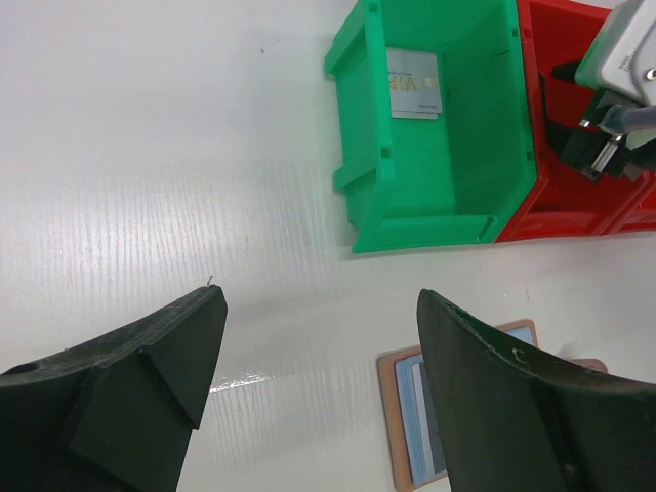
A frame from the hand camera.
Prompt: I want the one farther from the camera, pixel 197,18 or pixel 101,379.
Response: Pixel 197,18

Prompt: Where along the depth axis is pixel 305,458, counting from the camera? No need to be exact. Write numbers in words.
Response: Two hundred seventy-eight millimetres

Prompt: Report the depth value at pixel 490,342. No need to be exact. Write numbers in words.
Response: Ninety-one millimetres

